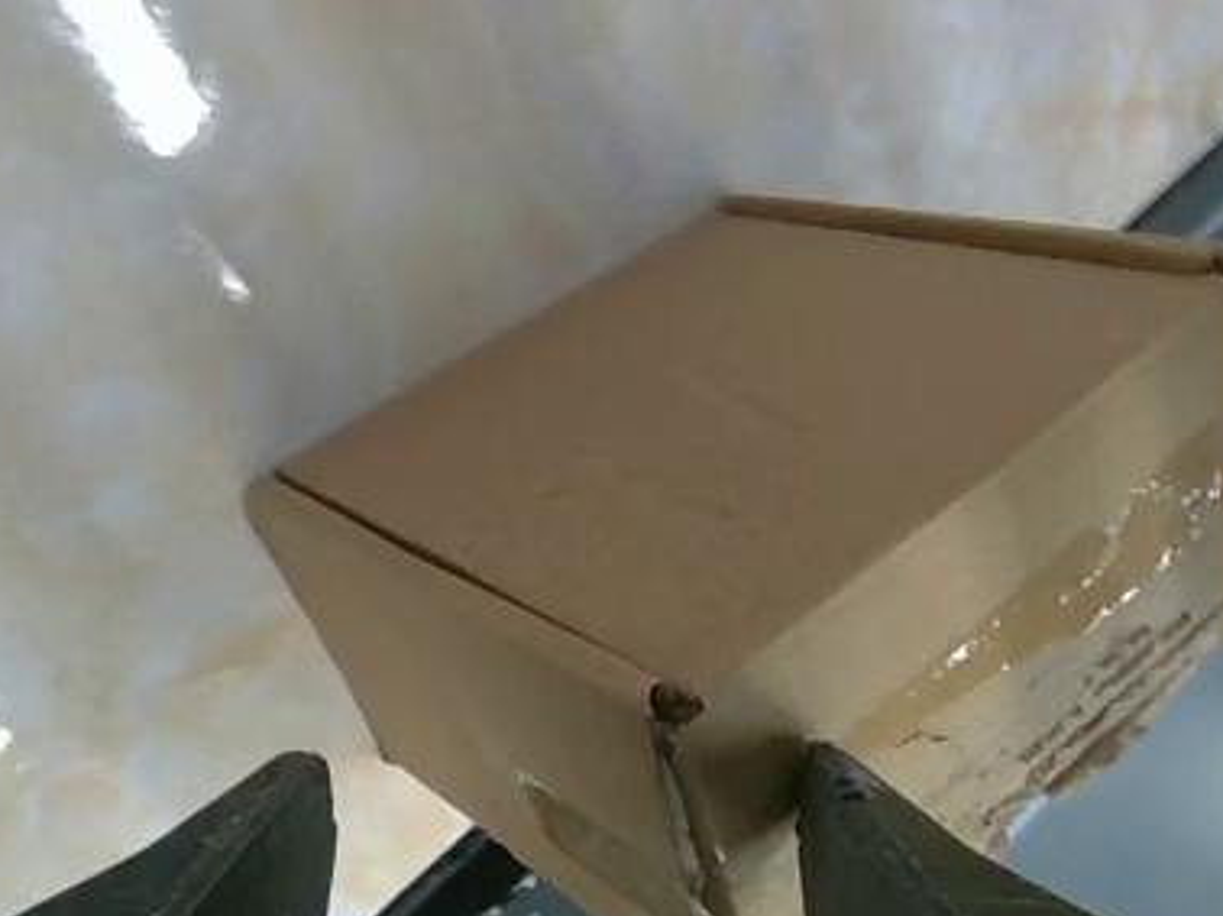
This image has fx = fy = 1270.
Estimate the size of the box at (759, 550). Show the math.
Actual size ≈ 12.8 cm
Edge pixels: (470, 818), (1102, 234)
Apparent size = √((1102 − 470)² + (818 − 234)²) = 861 px
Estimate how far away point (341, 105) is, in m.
0.193
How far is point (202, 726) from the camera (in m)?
0.212
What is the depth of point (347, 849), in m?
0.238
